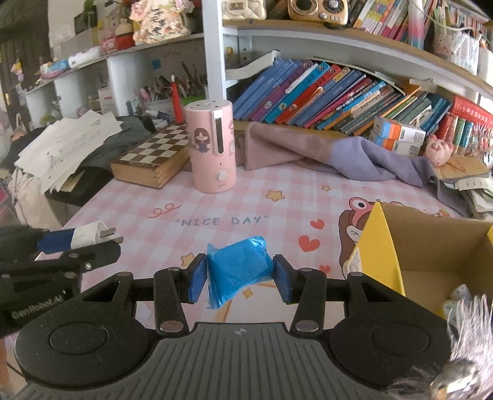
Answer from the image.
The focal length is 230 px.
Question: distance from camera to the yellow cardboard box at (x=379, y=246)?
Answer: 202 millimetres.

Question: How long is the pink humidifier at (x=213, y=148) in actual size?
Answer: 177 millimetres.

Question: Tell me if the pink humidifier at (x=213, y=148) is wider than 40 millimetres. True or false?
Answer: True.

Question: Need depth of the pink checked mat at (x=246, y=203) from the camera.
Answer: 417 millimetres.

Question: Can you tell me which is farther away, the pink humidifier at (x=213, y=148) or the crinkly blue packet at (x=237, y=271)?
Answer: The pink humidifier.

